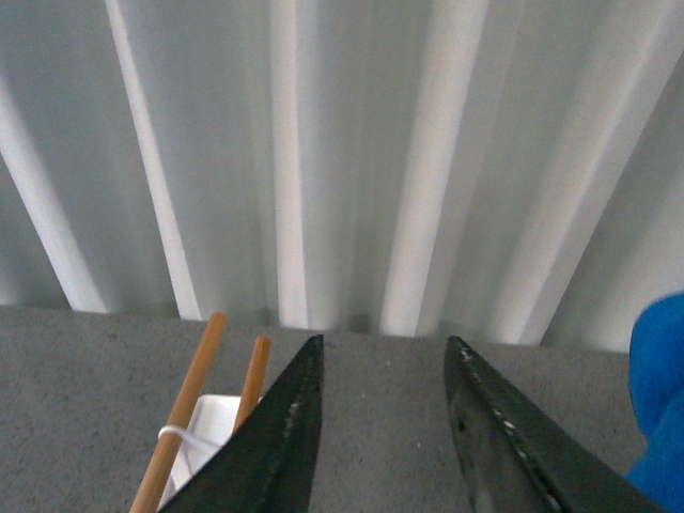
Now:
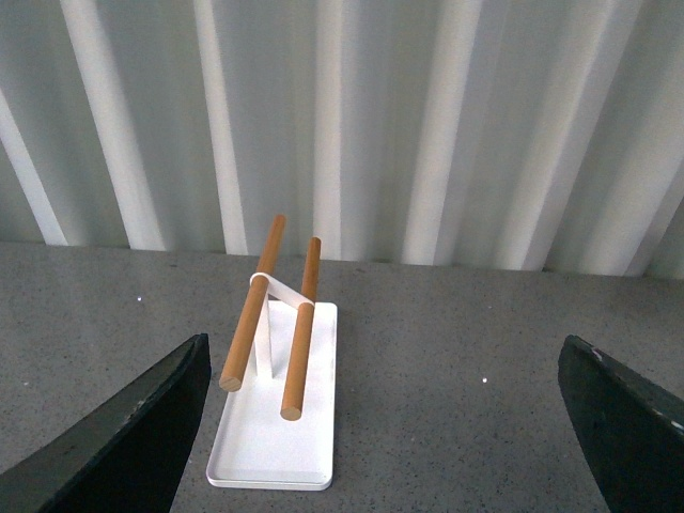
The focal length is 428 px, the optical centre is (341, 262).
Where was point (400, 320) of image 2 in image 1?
[368, 422]
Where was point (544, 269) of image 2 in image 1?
[543, 343]
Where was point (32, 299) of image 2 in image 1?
out of view
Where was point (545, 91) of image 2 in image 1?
[552, 153]
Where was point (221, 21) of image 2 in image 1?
[147, 69]
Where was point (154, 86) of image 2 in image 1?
[78, 136]
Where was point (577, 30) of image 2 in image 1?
[594, 86]
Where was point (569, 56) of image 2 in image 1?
[583, 115]
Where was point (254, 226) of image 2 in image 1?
[207, 291]
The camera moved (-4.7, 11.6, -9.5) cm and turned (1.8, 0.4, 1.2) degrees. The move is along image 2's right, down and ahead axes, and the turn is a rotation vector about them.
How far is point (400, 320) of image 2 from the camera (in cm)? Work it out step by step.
Match in image 1: (368, 422)
Lens distortion: small
With the camera's turn undone = (368, 422) rotated by (-1.8, -0.4, -1.2) degrees = (369, 437)
Disparity in y = 437 - 320 = 117 px
Pixels from centre = 437 - 262 = 175 px
Depth = (focal length * move down - pixels from centre * move ahead) / disparity = (428 * 11.6 - 175 * (-9.5)) / 117 = (4964.8 - (-1662.5)) / 117 = 6627.3 / 117 = 56.6 cm
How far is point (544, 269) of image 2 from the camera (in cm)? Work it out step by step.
Match in image 1: (543, 343)
Lens distortion: small
With the camera's turn undone = (543, 343) rotated by (-1.8, -0.4, -1.2) degrees = (542, 352)
Disparity in y = 352 - 269 = 83 px
Pixels from centre = 352 - 262 = 90 px
Depth = (focal length * move down - pixels from centre * move ahead) / disparity = (428 * 11.6 - 90 * (-9.5)) / 83 = (4964.8 - (-855)) / 83 = 5819.8 / 83 = 70.1 cm
